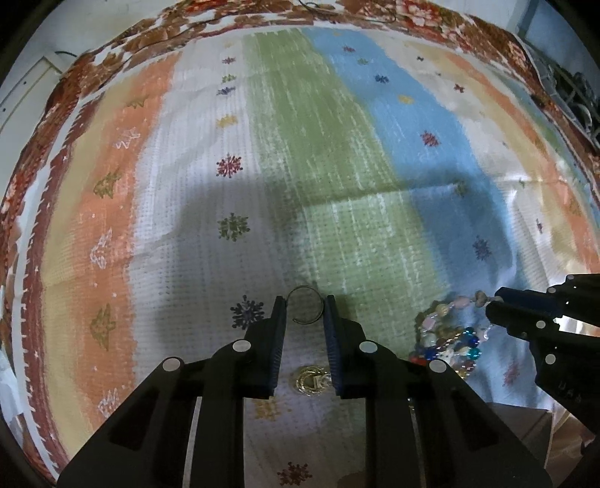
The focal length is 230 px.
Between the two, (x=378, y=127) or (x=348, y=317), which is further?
(x=378, y=127)

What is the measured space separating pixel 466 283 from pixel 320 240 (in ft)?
0.389

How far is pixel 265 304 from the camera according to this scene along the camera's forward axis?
137mm

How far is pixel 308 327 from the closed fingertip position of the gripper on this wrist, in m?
0.014

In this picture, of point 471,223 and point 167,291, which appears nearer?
point 167,291

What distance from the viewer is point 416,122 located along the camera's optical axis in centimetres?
19.3

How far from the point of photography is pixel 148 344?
12.1cm

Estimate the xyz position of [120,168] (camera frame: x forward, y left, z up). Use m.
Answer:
(0.170, 0.187, 0.081)

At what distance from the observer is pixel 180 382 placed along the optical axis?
58mm

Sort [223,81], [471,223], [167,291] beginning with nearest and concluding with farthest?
[167,291] → [471,223] → [223,81]

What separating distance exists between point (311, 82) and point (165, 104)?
7.07 inches

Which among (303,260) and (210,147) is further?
(210,147)

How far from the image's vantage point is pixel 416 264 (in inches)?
5.81

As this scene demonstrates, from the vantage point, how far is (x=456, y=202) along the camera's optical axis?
165mm

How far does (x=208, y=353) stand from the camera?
0.405 ft

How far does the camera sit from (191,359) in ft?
0.398

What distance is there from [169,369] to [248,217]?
0.113m

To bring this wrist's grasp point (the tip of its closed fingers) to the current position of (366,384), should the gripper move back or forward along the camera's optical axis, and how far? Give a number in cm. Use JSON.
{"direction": "back", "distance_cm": 6.6}

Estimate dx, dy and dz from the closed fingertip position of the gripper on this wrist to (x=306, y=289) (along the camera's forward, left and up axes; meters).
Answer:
(0.010, -0.002, 0.009)

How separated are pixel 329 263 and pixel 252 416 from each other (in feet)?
0.362

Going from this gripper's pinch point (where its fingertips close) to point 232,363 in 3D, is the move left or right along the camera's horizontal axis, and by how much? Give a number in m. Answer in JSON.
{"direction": "left", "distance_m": 0.024}

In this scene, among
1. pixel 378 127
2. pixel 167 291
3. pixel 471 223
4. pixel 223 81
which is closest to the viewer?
pixel 167 291

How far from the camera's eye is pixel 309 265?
0.478 feet

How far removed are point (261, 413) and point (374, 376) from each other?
0.090 m

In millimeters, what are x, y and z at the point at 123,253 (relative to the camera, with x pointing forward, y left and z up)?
(142, 143, -5)

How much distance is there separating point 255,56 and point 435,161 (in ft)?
0.915

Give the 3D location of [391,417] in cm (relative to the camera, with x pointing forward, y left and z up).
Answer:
(4.6, -2.4, -4.6)
